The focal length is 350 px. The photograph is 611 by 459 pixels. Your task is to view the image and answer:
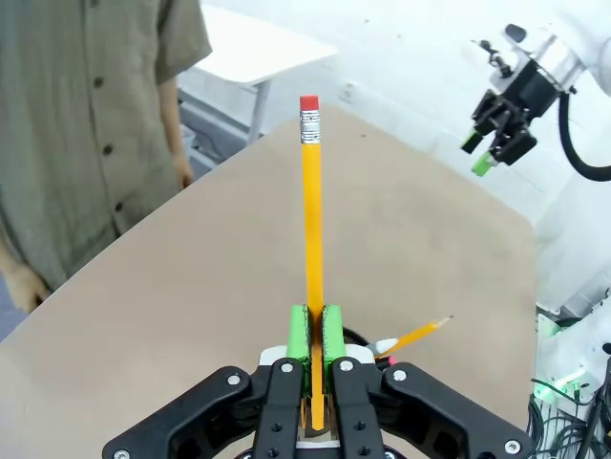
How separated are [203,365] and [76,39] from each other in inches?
16.04

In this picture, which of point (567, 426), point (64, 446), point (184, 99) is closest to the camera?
point (64, 446)

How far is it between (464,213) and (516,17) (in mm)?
1086

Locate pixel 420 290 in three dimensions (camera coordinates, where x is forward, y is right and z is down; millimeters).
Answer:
(467, 163, 79)

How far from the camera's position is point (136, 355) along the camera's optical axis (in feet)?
1.02

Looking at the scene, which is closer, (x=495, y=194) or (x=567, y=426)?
(x=567, y=426)

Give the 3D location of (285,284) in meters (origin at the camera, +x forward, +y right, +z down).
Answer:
(0.416, -0.023, 0.061)

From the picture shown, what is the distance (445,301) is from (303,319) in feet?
1.29

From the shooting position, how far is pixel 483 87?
4.179ft

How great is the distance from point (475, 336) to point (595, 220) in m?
1.47

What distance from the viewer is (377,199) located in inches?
22.65

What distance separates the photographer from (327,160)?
0.61 m

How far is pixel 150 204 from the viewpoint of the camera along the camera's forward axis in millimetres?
585

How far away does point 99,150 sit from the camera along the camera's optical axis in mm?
425

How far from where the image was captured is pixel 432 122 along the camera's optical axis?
148.3cm

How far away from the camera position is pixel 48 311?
304 mm

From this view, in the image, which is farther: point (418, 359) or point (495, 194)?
point (495, 194)

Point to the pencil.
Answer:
[310, 211]
